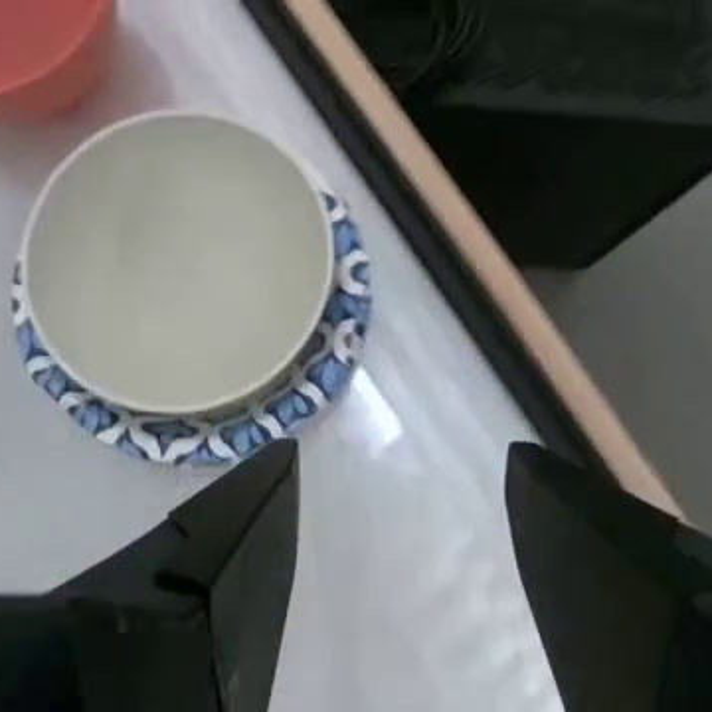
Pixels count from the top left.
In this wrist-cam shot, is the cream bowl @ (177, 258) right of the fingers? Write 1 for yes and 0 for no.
0
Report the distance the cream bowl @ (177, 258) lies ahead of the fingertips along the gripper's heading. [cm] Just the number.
27.8
